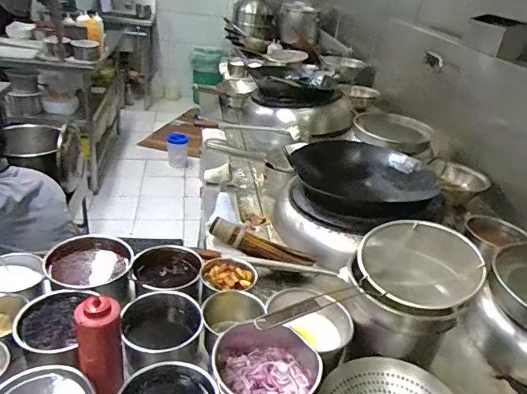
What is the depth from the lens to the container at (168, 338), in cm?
88.7
